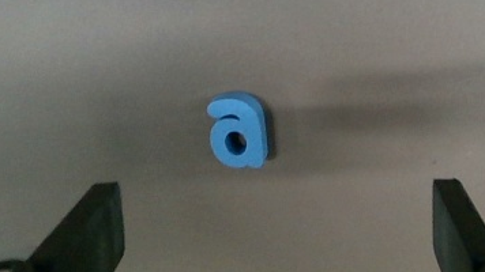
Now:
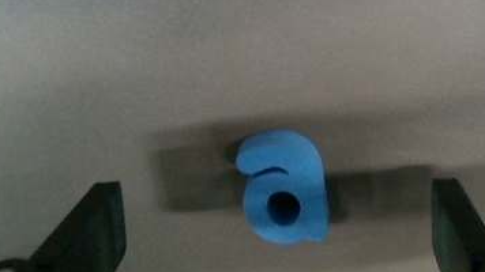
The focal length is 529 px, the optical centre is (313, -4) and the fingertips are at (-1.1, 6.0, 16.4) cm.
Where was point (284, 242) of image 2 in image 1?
[234, 166]
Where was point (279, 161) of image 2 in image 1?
[236, 110]
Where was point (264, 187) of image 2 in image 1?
[223, 127]
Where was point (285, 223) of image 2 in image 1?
[237, 153]
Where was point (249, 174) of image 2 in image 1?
[216, 118]
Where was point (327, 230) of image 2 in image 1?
[263, 160]
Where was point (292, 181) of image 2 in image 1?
[242, 125]
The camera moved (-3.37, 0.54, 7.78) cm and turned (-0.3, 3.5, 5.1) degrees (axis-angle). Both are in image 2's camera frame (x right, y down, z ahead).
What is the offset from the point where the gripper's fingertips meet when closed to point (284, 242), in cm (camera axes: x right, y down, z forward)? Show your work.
Same point in image 1: (234, 166)
Lens distortion: small
Without the rotation = (234, 166) rotated by (0.3, -3.5, -5.1) degrees = (216, 173)
Parallax in y = 173 - 242 = -69 px
Pixels from centre = 173 - (-4) = 177 px
Depth = (focal length * move down - pixels from centre * move ahead) / parallax = (529 * 0.54 - 177 * 7.78) / (-69) = (285.66 - 1377.06) / (-69) = -1091.4 / (-69) = 15.8 cm
Right of the camera = (x - centre x) * depth / focal length = (284 - 313) * 15.8 / 529 = -0.9 cm
Down from the camera = (y - centre y) * depth / focal length = (242 - (-4)) * 15.8 / 529 = 7.3 cm
Offset = (right, down, depth) - fingertips = (-0.9, 7.3, 15.8) - (-1.1, 6.0, 16.4) = (0.2, 1.3, -0.6) cm
Between the fingers? maybe
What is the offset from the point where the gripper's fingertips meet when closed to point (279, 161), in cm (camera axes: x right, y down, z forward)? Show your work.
Same point in image 1: (236, 110)
Lens distortion: small
Without the rotation = (236, 110) rotated by (0.3, -3.5, -5.1) degrees = (213, 116)
Parallax in x = 213 - 279 = -66 px
Pixels from centre = 213 - 313 = -100 px
Depth = (focal length * move right - pixels from centre * move ahead) / parallax = (529 * (-3.37) - (-100) * 7.78) / (-66) = (-1782.73 - (-778)) / (-66) = -1004.73 / (-66) = 15.2 cm
Right of the camera = (x - centre x) * depth / focal length = (279 - 313) * 15.2 / 529 = -1.0 cm
Down from the camera = (y - centre y) * depth / focal length = (161 - (-4)) * 15.2 / 529 = 4.7 cm
Offset = (right, down, depth) - fingertips = (-1.0, 4.7, 15.2) - (-1.1, 6.0, 16.4) = (0.1, -1.3, -1.2) cm
Between the fingers? maybe
